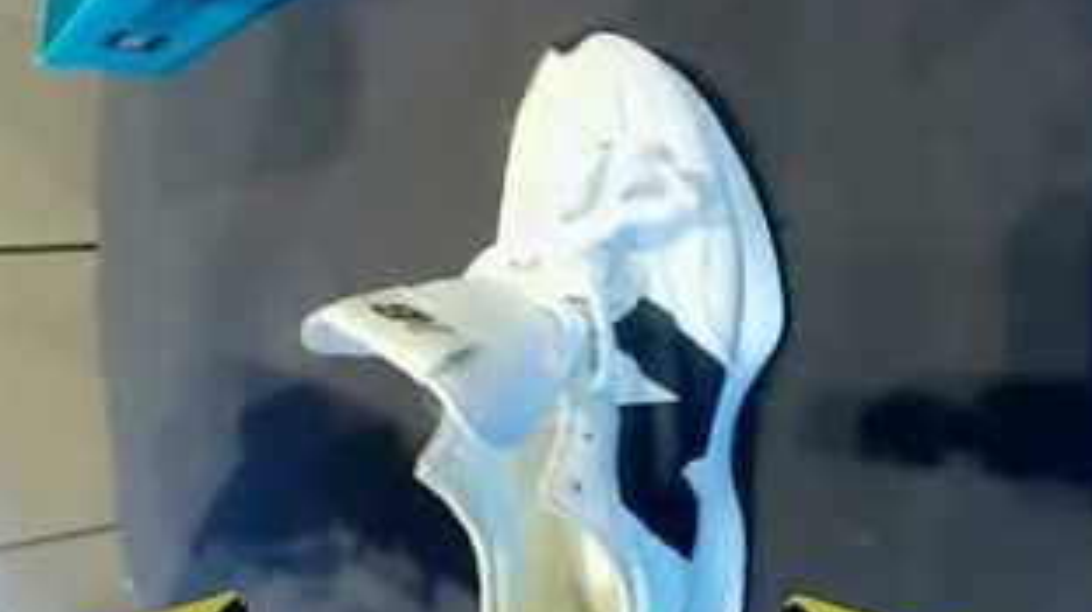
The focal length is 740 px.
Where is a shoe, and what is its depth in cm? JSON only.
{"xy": [596, 393], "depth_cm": 24.3}
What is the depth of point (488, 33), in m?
0.38
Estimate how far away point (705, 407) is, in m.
0.28
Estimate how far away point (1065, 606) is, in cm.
21.5
